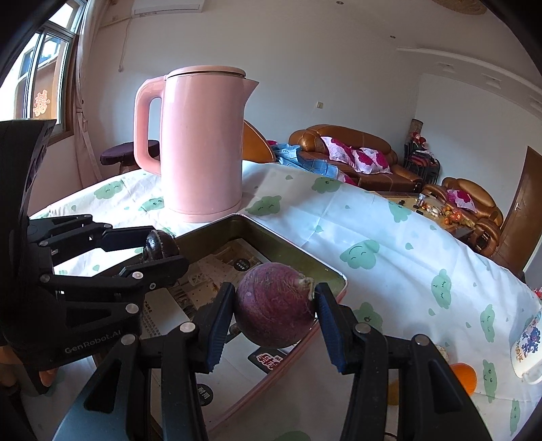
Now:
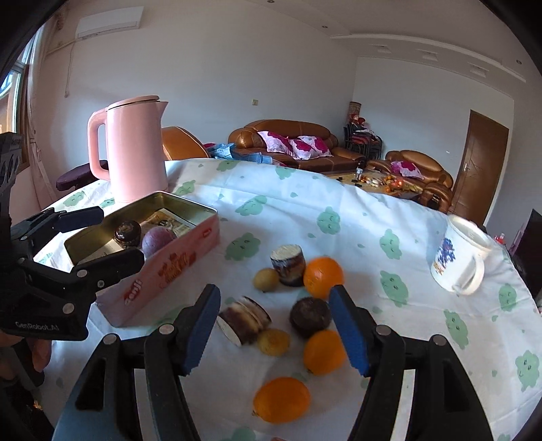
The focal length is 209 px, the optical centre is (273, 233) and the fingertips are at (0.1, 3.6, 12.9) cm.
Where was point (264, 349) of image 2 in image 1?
out of view
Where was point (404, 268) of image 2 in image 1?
[496, 353]
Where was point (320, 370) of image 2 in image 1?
out of view
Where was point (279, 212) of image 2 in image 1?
[394, 269]
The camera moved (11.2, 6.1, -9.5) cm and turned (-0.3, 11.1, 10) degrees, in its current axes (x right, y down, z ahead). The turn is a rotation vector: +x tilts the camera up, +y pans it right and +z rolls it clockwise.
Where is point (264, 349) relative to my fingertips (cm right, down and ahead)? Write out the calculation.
Match in image 1: out of view, so can't triangulate
Depth by eye ≈ 15.4 cm
Right of the camera ≈ -0.8 cm
Down from the camera ≈ 9.6 cm
From the fingertips = (right, down, depth) − fingertips = (-0.8, 9.6, 15.4) − (0.1, 3.6, 12.9) = (-0.9, 6.0, 2.5) cm
Between the fingers? no
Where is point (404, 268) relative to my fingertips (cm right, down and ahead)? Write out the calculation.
Match in image 1: (496, 353)
Lens distortion: too large to triangulate
Depth by eye ≈ 27.9 cm
Right of the camera ≈ 20.8 cm
Down from the camera ≈ 5.4 cm
From the fingertips = (right, down, depth) − fingertips = (20.8, 5.4, 27.9) − (0.1, 3.6, 12.9) = (20.7, 1.8, 15.0) cm
Between the fingers? no
